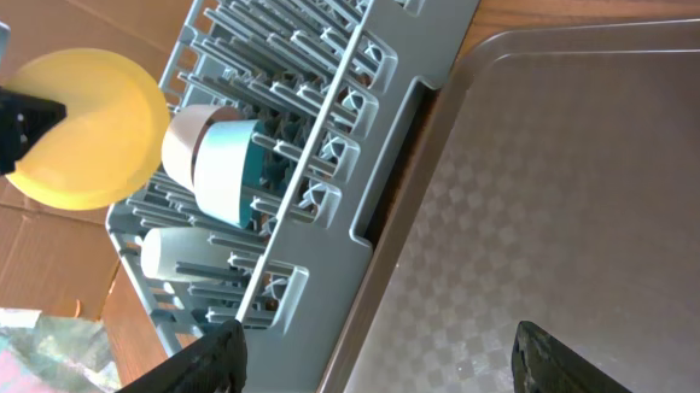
The distance separating the brown tray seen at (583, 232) from the fingertips is 19.6 centimeters.
